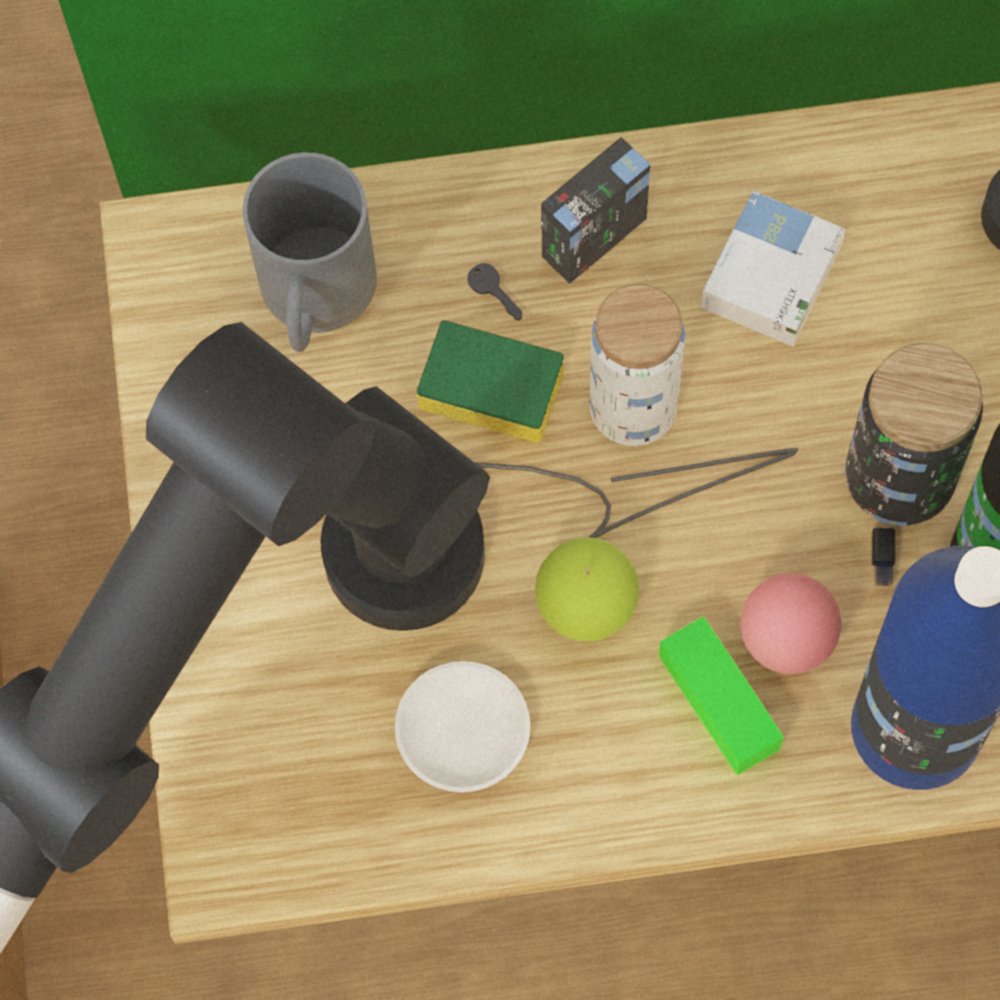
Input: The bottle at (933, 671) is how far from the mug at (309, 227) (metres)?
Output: roughly 0.61 metres
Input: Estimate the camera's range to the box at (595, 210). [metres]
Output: roughly 1.85 metres
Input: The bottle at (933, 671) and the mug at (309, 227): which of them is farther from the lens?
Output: the mug
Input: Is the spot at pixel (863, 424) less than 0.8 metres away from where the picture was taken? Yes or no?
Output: no
